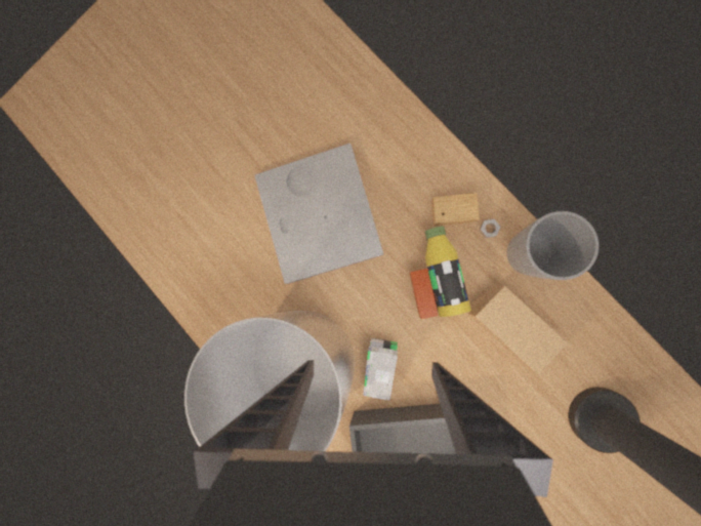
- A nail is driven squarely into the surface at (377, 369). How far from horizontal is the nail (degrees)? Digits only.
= 62
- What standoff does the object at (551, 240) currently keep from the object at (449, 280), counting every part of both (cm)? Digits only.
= 7
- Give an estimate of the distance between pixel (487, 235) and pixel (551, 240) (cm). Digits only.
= 9
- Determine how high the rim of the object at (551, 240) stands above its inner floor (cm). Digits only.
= 9
